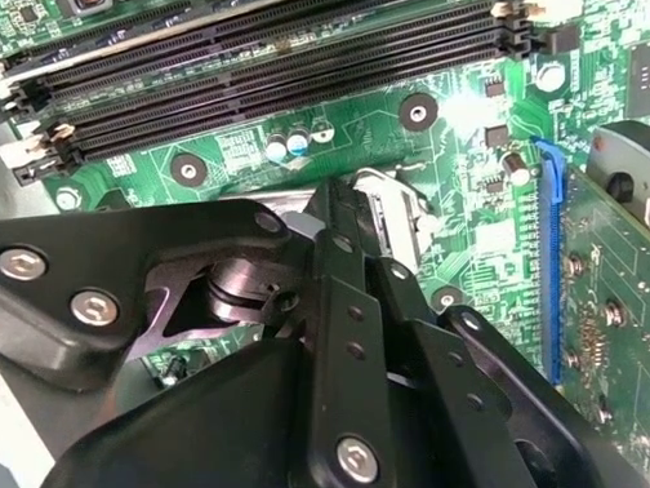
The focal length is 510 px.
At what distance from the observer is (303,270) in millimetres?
115

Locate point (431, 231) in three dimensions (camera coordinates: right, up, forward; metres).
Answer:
(0.036, 0.004, 0.178)

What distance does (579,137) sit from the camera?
163 mm

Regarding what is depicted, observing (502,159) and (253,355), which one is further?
(502,159)

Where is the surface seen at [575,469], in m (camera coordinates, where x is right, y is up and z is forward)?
(0.043, -0.039, 0.090)

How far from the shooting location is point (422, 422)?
8.5cm

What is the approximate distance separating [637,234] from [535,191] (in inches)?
2.18

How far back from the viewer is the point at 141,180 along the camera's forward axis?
0.552ft

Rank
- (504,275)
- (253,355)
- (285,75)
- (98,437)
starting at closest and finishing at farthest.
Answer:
(98,437) < (253,355) < (285,75) < (504,275)

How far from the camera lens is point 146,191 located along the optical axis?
0.559 ft

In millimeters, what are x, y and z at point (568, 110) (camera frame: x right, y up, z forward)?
(74, 41, 157)

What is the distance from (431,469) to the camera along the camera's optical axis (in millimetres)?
77

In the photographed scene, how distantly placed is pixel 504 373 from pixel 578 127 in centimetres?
9.3

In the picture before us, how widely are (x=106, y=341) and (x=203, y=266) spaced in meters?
0.035

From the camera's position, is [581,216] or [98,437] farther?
[581,216]

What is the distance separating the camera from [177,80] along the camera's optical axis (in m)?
0.147

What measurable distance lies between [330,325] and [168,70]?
0.098m

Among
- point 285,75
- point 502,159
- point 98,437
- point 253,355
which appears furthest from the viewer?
point 502,159

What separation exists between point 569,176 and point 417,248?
5.3cm

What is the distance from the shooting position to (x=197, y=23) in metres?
0.110

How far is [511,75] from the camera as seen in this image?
152 millimetres

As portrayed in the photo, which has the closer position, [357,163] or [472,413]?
[472,413]

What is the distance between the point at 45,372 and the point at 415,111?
0.413ft
